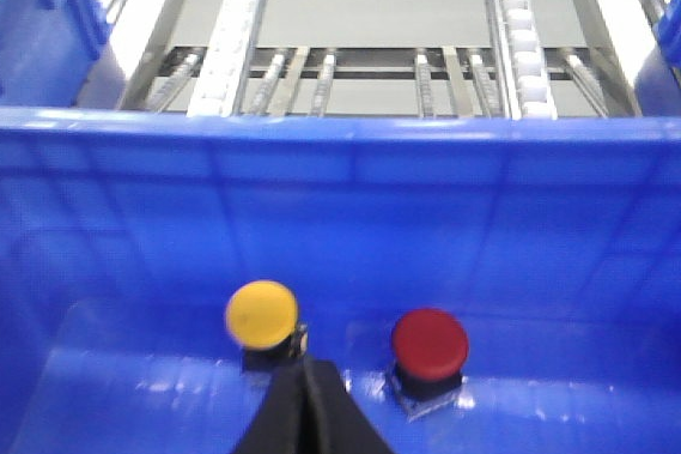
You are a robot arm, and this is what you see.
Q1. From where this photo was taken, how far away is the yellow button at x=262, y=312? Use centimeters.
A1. I'd say 30.2 centimeters.

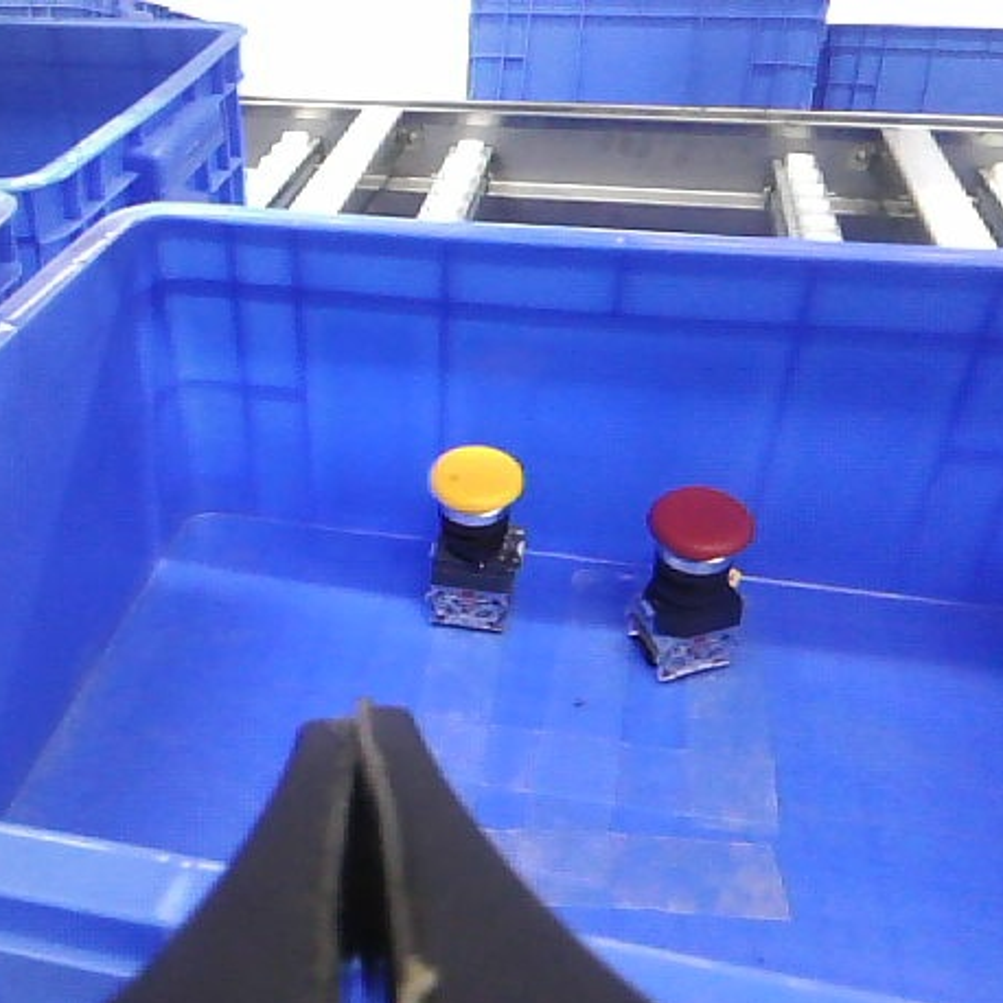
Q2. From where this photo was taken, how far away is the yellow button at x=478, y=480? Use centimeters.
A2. I'd say 42.0 centimeters.

